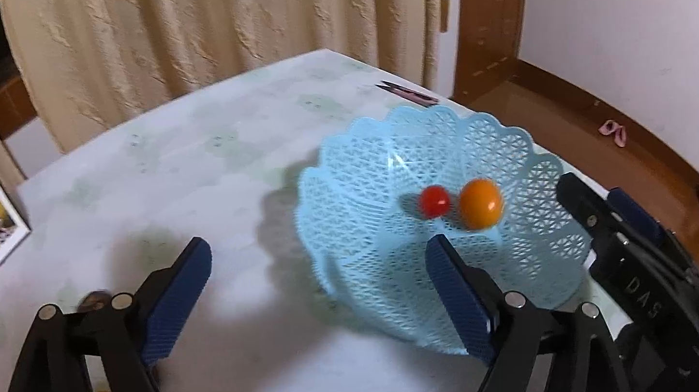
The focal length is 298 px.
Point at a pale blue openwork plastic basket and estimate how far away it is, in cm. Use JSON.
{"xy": [359, 225], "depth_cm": 22.4}
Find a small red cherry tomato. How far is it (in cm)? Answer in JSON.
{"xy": [432, 200], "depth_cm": 22.3}
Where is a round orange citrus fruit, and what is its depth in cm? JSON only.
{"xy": [482, 203], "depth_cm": 19.5}
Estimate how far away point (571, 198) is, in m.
0.112
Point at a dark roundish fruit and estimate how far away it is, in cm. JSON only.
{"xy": [93, 298], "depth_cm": 17.1}
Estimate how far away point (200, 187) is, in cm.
29.5
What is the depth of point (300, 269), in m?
0.211
